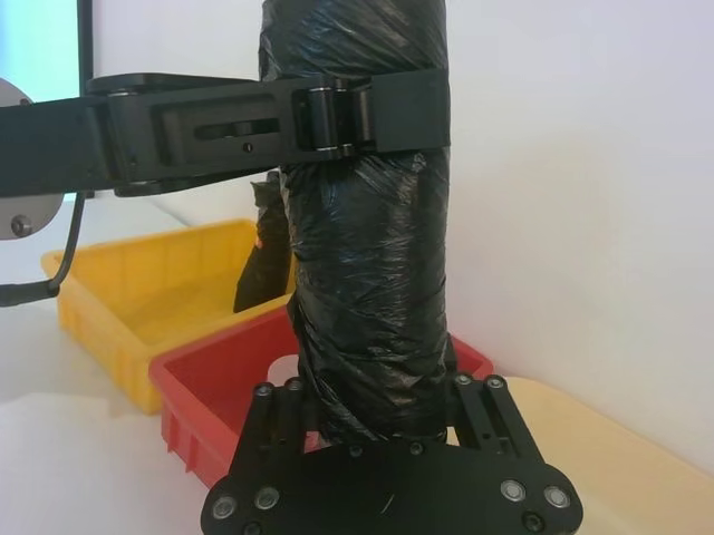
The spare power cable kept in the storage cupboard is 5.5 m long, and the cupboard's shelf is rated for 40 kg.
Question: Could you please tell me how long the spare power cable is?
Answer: The spare power cable is 5.5 m long.

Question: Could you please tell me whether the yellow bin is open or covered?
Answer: Open at the top

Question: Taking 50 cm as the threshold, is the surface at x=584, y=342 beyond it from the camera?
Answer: Nope

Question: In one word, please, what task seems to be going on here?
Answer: Grasping

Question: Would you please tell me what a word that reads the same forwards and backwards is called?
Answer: A palindrome

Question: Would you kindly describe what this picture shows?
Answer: A black robotic gripper is up close to a bundle wrapped in shiny black plastic, with a yellow bin and a red bin on a white surface behind it.

